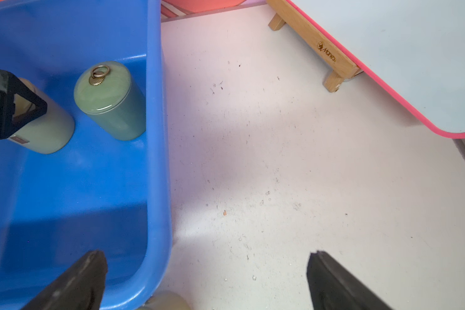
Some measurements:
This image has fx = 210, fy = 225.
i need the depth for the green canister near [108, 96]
It's about 0.274 m away.
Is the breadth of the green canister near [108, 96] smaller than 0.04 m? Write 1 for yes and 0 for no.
0
